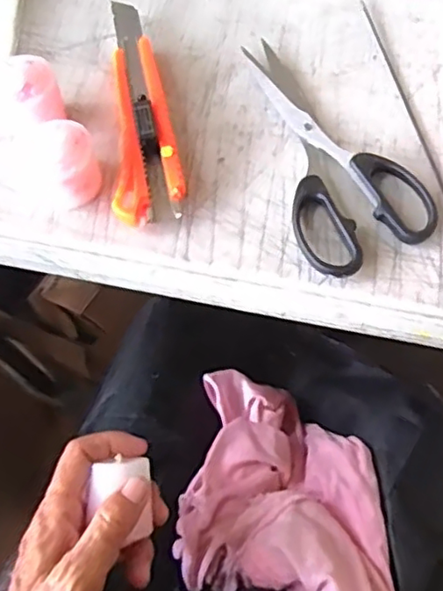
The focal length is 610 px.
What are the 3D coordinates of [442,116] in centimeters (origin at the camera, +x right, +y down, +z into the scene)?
(13.8, -11.1, 36.3)

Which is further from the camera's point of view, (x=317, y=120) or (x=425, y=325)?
(x=317, y=120)

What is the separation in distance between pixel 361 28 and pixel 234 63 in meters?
0.093

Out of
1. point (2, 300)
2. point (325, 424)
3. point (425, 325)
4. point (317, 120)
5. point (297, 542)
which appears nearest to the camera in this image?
point (425, 325)

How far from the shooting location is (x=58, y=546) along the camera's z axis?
36.0cm

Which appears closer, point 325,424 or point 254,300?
point 254,300

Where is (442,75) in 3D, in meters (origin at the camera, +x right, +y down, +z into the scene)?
(0.144, -0.142, 0.375)

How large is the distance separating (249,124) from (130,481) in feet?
0.722

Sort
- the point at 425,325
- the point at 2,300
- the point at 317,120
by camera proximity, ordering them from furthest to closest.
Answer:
the point at 2,300 > the point at 317,120 > the point at 425,325

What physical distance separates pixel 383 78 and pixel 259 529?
302 millimetres

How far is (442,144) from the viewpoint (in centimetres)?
35.6

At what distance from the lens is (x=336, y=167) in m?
0.353

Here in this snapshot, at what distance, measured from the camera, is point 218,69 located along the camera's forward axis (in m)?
0.389

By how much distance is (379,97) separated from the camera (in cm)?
37.1

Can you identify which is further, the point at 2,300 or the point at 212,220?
the point at 2,300

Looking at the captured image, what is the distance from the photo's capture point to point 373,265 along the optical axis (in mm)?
335

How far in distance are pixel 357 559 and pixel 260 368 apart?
0.538 feet

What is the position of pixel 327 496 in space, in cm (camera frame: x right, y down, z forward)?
(7.4, 13.4, 44.6)

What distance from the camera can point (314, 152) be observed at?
0.357 metres

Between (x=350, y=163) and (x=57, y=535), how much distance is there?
0.259m

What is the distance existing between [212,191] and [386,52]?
0.507 ft

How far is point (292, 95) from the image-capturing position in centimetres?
37.3

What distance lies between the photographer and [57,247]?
14.21 inches
